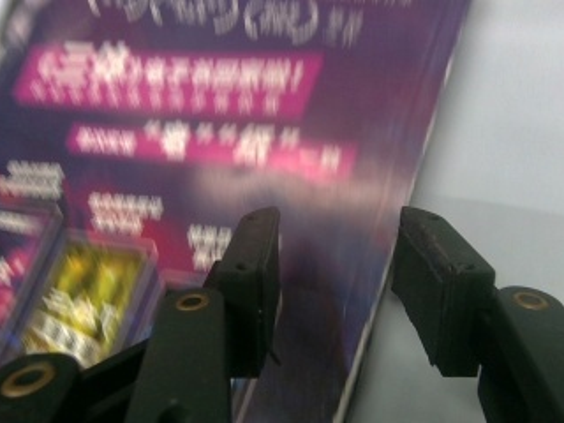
point (x=441, y=76) distance from viewpoint = 4.5 inches
measured depth of point (x=36, y=108) = 6.6 inches
point (x=41, y=348) observed depth = 5.3 inches
point (x=309, y=212) distance from viewpoint = 3.9 inches
